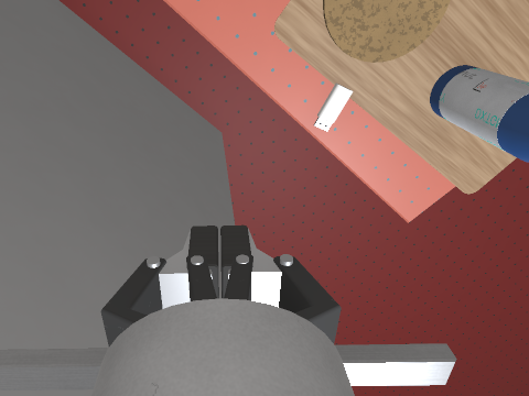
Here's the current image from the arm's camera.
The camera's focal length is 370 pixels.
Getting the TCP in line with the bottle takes 195 mm right and 24 mm up.
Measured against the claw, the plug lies right.
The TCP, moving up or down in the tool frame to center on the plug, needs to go 7 mm up.
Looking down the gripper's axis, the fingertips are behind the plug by 200 mm.
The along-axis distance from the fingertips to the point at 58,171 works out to 319 mm.
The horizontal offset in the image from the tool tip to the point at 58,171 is 208 mm left.
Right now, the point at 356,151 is 252 mm from the gripper tips.
